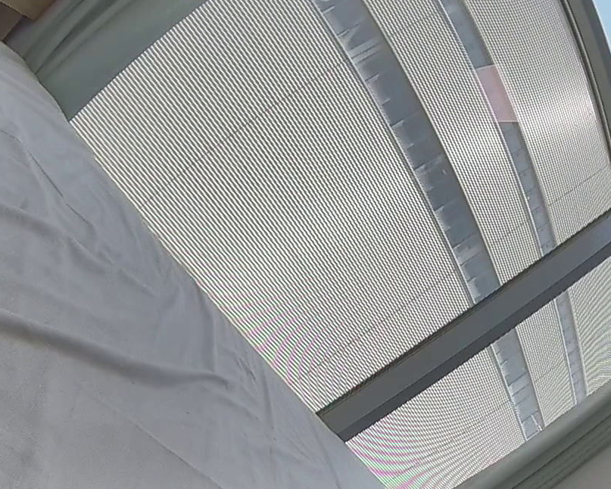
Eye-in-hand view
Would you say the point at x=577, y=239 lies more than 10 ft from where the camera is? Reply YES or NO.
Answer: NO
In three-dimensional space, how far apart are the point at x=444, y=302 and the point at x=325, y=10? Round it.
Answer: 4 ft
In this picture, how far from the camera is the point at x=444, y=302? Round it.
Answer: 5 ft
Distance of the point at x=591, y=266 from the lens? Round it.
Answer: 5 ft
Give the depth of the point at x=544, y=479 relative to the camera. Round it.
Answer: 5 ft
